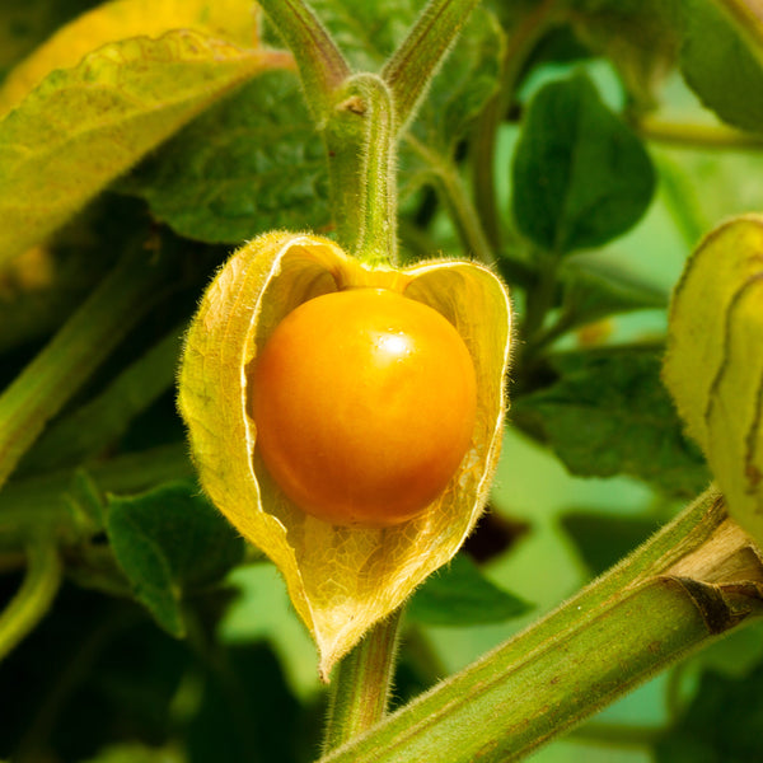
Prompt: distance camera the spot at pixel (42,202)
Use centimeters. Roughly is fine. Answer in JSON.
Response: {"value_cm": 17}

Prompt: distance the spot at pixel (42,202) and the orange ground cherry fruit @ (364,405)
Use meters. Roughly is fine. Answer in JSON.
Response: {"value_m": 0.05}

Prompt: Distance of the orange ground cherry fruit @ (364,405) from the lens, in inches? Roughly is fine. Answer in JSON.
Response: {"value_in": 5}

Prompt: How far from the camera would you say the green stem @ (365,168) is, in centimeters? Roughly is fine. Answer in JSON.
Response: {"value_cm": 15}

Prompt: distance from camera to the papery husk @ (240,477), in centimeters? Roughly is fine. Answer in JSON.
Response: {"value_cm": 14}

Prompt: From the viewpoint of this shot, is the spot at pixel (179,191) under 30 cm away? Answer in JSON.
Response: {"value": true}

